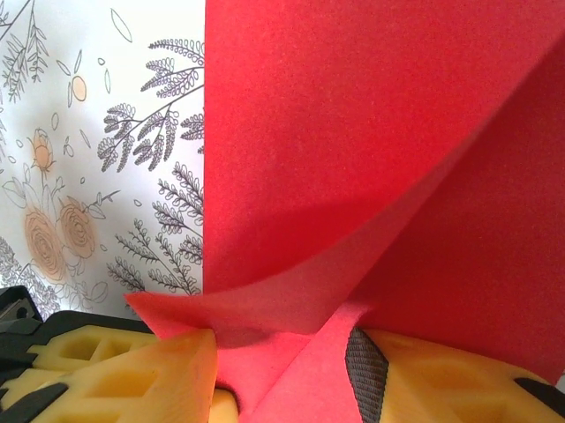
* **lateral move to align with the paper at (353, 132):** 13 millimeters right.
* **viewer distance to the paper at (353, 132):** 72 millimeters.
* **Tool tip up/down in camera frame to the paper at (353, 132):** Up.
